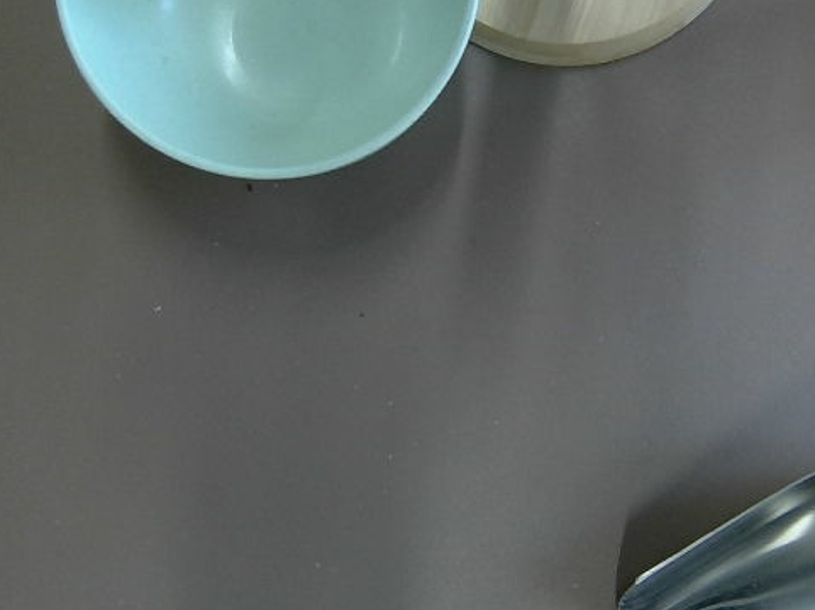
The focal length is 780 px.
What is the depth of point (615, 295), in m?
0.305
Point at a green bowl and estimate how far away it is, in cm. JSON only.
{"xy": [266, 36], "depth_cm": 29.9}
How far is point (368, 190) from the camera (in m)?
0.305
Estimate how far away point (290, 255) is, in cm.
30.4
